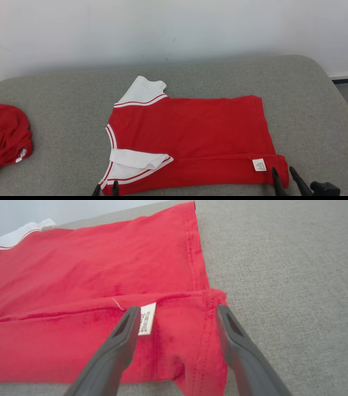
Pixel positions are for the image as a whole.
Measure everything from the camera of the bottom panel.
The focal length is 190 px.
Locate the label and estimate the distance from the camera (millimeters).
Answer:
[147,319], 154 millimeters

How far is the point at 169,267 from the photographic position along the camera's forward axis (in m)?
0.22

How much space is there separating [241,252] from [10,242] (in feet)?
1.34

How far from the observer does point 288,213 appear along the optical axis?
263 mm

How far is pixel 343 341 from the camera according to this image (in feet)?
0.41

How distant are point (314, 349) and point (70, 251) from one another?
0.31 meters

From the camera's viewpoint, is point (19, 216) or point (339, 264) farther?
point (19, 216)

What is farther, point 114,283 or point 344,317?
point 114,283

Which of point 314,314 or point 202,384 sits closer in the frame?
point 202,384

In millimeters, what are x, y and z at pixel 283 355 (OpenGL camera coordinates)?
(78, -41, -129)

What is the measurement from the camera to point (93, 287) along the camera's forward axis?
0.21 meters

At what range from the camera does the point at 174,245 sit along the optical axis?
242 mm

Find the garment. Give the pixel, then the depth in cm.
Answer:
(71, 279), 23.1 cm

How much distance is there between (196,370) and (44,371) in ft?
0.43

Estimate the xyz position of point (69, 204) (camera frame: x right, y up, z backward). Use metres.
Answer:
(-0.311, 0.280, -0.588)

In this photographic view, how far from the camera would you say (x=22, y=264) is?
0.29 meters

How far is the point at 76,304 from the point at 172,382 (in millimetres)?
121

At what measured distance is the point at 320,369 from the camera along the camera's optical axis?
0.12 metres

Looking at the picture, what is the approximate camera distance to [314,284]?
0.16 meters
